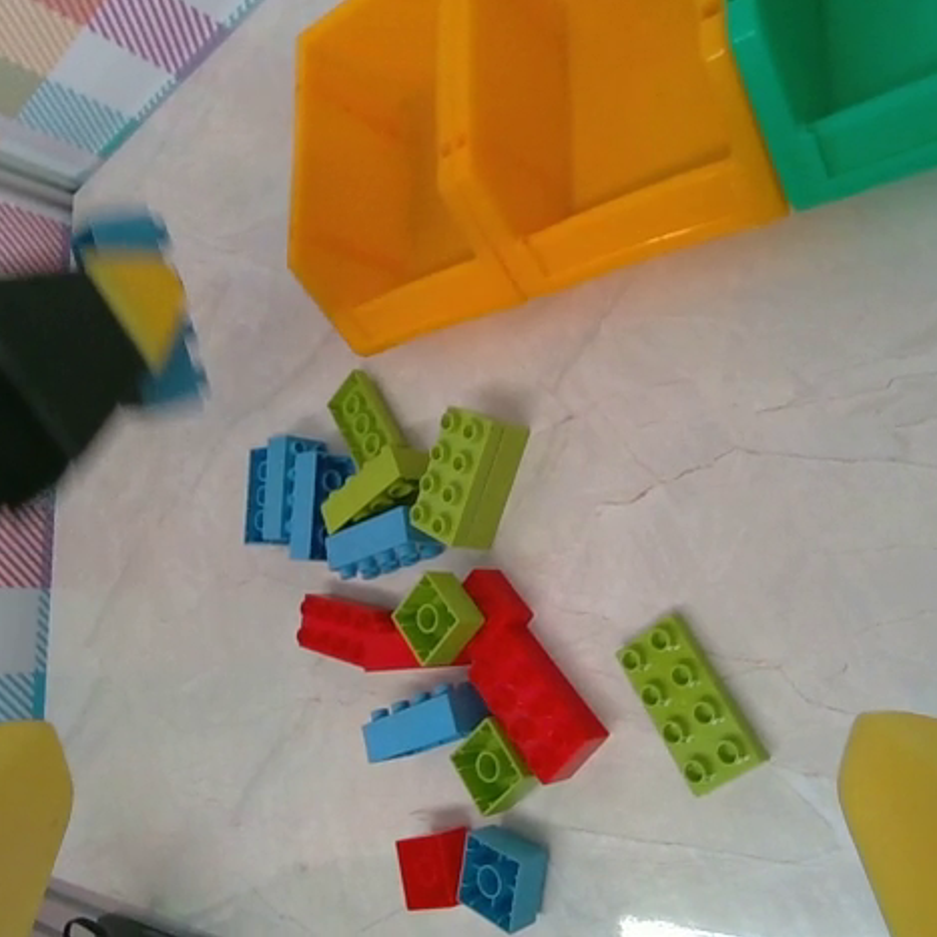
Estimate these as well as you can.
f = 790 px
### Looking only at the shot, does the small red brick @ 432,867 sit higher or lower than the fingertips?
Lower

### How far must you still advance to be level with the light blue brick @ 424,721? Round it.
21 centimeters

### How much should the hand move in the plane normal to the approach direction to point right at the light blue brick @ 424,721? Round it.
Left by 1 centimeter and down by 20 centimeters

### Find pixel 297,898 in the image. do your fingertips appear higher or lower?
Higher

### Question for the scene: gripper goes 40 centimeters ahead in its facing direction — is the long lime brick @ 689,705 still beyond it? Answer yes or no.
No

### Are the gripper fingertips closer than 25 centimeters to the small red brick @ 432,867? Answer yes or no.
No

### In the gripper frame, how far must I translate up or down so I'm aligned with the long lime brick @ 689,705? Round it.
Down by 15 centimeters

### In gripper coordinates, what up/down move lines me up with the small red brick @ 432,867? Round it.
Down by 26 centimeters

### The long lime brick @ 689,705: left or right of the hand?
Right

